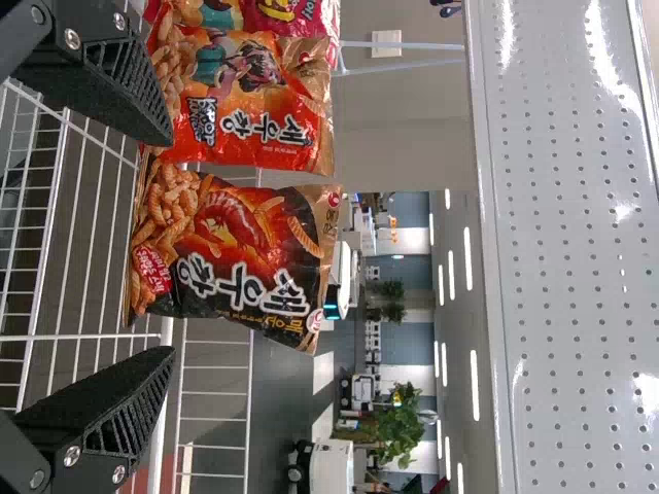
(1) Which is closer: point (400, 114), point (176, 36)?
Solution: Point (176, 36).
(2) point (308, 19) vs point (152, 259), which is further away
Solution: Point (308, 19).
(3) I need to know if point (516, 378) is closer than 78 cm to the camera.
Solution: Yes.
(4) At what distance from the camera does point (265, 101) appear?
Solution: 42.6 cm.
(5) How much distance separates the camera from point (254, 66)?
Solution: 41.0 cm.
